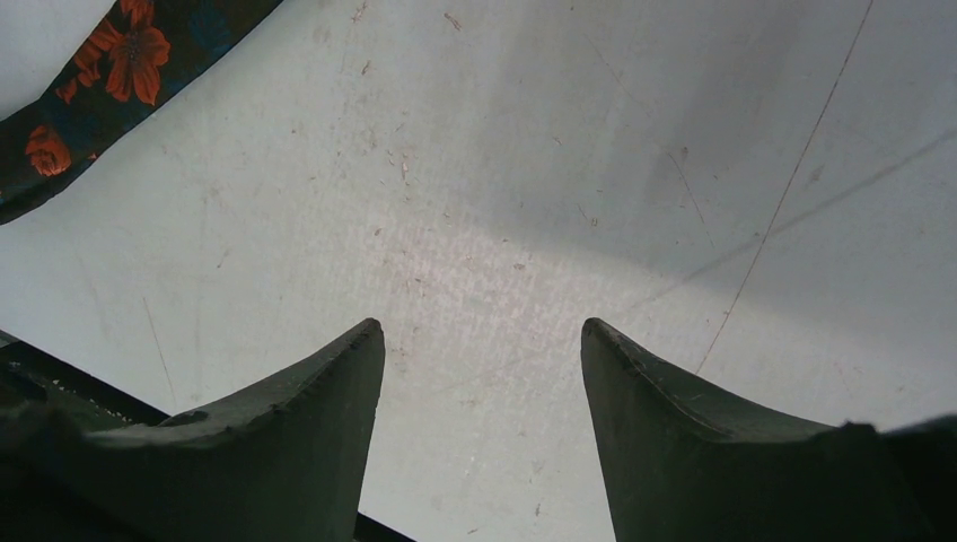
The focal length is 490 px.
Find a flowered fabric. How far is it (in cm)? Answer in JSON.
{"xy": [157, 40], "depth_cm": 19.0}
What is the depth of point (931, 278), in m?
0.15
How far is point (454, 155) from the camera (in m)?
0.18
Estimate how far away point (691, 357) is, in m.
0.18
